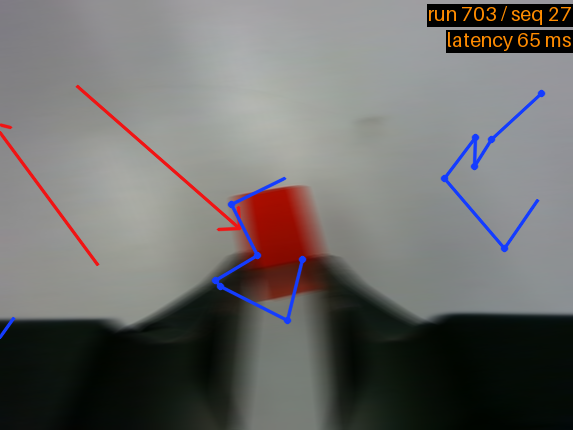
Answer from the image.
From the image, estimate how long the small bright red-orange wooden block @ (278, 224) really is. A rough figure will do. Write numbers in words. Forty-six millimetres
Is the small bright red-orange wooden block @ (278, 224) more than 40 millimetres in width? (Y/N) N
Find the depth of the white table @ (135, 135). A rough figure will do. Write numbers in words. Two hundred twenty-three millimetres
